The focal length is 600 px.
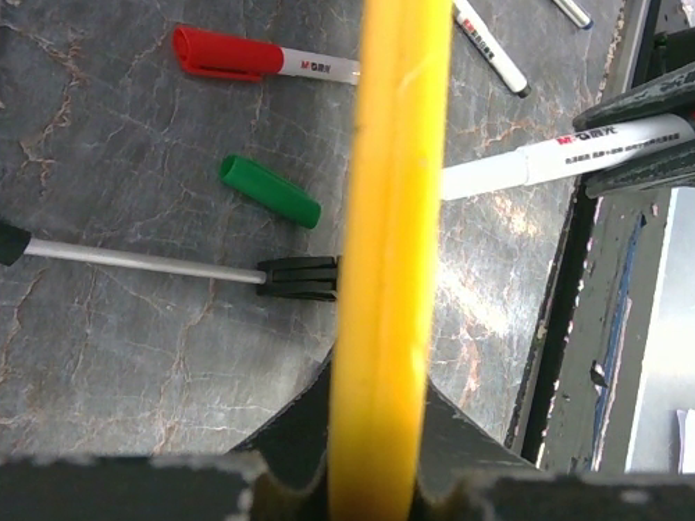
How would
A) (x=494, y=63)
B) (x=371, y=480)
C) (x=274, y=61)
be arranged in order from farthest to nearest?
(x=494, y=63), (x=274, y=61), (x=371, y=480)

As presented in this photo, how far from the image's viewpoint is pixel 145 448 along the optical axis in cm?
19.8

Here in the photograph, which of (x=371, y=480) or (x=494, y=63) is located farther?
(x=494, y=63)

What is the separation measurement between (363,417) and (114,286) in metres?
0.15

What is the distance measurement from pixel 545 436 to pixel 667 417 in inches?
8.19

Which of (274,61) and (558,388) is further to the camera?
(558,388)

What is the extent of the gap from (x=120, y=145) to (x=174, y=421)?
0.304 feet

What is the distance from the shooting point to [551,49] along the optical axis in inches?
15.75

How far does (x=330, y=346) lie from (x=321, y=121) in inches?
3.75

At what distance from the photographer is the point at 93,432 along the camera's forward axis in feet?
0.61

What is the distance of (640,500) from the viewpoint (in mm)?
35

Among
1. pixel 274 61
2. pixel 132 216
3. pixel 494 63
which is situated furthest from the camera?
pixel 494 63

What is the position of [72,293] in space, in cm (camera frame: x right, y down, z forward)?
(-8.3, 1.0, 18.6)

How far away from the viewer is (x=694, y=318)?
21.90 inches

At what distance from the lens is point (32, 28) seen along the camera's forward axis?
0.603ft

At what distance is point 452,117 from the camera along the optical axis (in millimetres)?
320

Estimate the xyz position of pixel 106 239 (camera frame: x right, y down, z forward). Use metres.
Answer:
(-0.075, -0.006, 0.194)

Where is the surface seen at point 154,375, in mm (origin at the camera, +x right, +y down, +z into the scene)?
(-63, 38, 201)

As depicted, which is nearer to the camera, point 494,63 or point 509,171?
point 509,171

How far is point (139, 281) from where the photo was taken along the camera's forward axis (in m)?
0.20

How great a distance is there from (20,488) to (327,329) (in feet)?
0.71

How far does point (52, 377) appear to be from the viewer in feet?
0.59

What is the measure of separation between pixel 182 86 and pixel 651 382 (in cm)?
43.4
